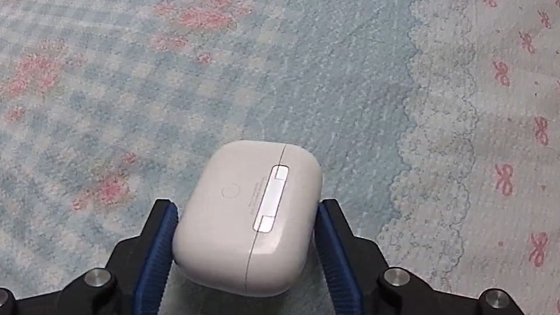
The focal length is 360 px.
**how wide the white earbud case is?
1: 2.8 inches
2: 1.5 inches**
2: 1.5 inches

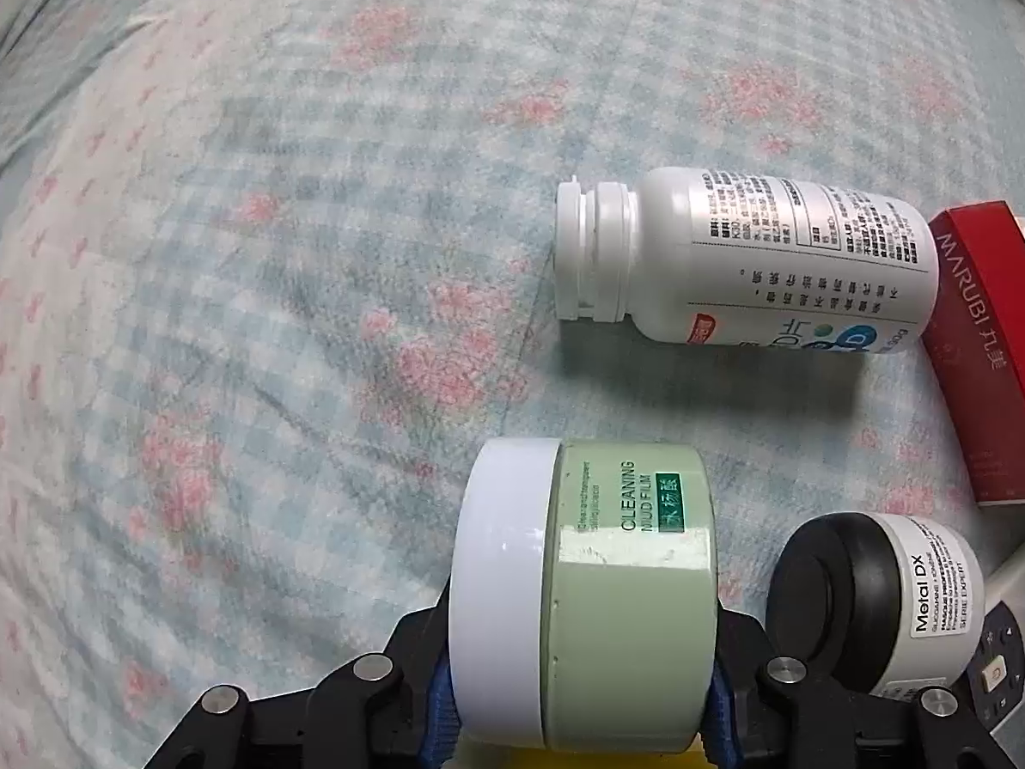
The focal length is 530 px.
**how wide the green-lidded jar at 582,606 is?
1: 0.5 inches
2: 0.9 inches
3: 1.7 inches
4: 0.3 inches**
3: 1.7 inches

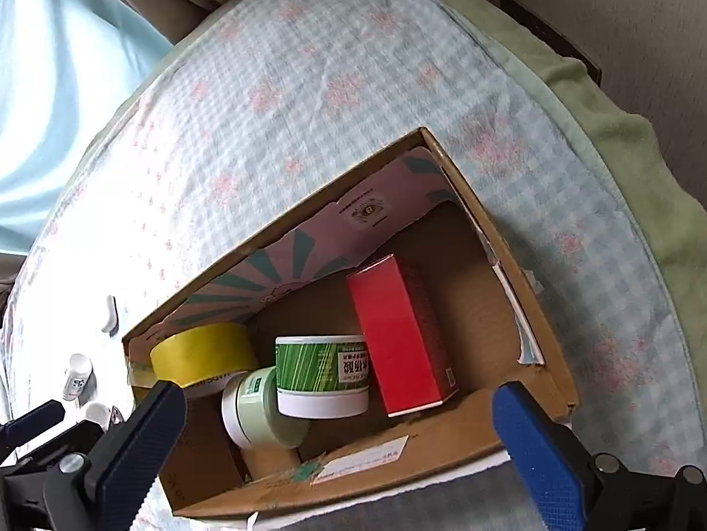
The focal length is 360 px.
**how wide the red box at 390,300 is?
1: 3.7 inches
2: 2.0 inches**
2: 2.0 inches

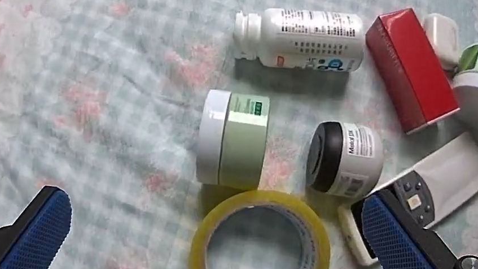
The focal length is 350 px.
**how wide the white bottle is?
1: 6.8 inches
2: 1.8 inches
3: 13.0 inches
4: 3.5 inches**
2: 1.8 inches

